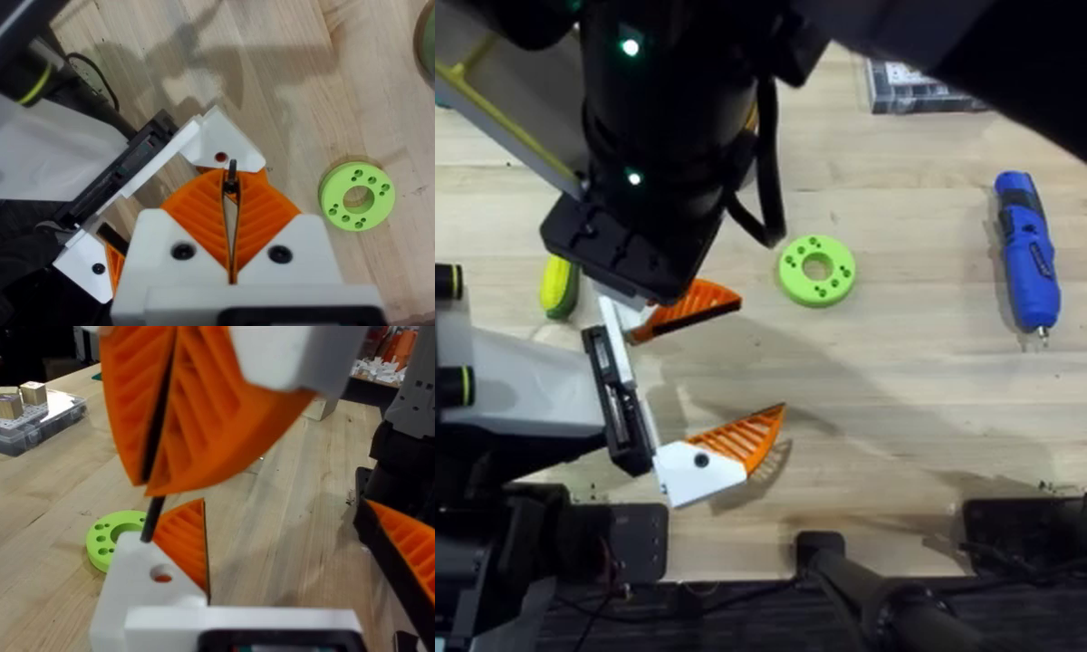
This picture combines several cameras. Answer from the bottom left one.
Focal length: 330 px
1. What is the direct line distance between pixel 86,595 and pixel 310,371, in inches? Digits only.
13
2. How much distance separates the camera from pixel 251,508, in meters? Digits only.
0.50
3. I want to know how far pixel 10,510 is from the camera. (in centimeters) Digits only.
42
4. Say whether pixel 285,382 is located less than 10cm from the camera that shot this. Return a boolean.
True
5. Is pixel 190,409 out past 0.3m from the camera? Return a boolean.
False
